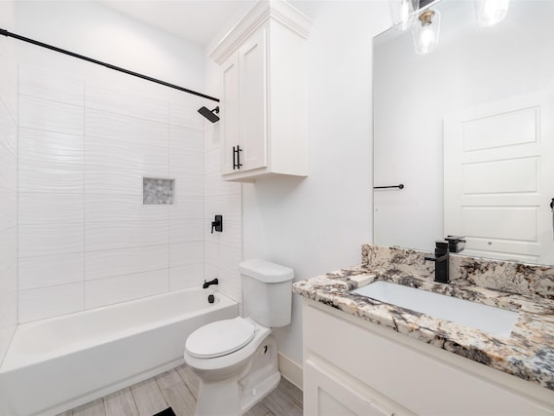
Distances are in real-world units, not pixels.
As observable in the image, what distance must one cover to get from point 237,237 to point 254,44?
1.43 metres

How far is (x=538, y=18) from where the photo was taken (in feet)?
2.83

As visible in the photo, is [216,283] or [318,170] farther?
[216,283]

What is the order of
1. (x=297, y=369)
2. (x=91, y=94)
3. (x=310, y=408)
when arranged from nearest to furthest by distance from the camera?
(x=310, y=408) → (x=297, y=369) → (x=91, y=94)

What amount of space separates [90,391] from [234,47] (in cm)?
235

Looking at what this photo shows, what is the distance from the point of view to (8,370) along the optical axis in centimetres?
124

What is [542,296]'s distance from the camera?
0.83 meters

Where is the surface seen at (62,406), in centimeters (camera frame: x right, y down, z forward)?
(-125, 116, 140)

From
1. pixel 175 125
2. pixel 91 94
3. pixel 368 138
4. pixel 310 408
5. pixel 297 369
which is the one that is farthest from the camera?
pixel 175 125

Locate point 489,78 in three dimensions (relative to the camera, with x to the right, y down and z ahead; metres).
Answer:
(0.81, -0.49, 0.95)

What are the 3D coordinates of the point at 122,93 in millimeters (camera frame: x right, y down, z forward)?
(-1357, -1004, 2120)

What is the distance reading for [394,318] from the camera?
0.68 m

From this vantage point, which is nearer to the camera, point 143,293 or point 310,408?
point 310,408

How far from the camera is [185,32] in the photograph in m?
2.34

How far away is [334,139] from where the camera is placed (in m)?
1.45

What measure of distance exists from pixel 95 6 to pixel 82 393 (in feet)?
9.26

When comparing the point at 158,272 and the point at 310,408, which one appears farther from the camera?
the point at 158,272

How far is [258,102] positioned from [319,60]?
1.55 ft

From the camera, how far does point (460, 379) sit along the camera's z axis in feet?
1.88

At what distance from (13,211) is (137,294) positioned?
1075 millimetres

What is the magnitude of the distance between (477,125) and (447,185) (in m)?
0.25

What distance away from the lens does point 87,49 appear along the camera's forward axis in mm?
1959

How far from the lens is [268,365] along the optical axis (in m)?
1.69
